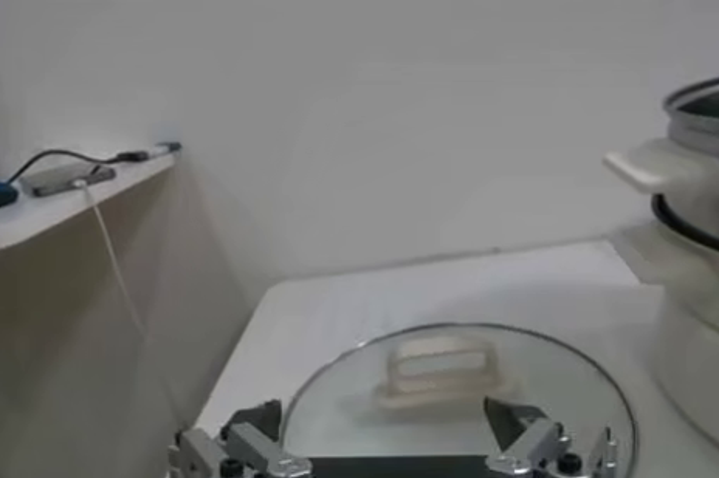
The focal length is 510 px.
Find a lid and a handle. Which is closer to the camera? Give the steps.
Lid: at (392, 402), depth ≈ 41.6 cm
Handle: at (660, 169), depth ≈ 29.9 cm
Depths: 29.9 < 41.6
Closer: handle
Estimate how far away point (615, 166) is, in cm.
33.3
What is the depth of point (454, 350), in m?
0.392
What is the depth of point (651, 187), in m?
0.293
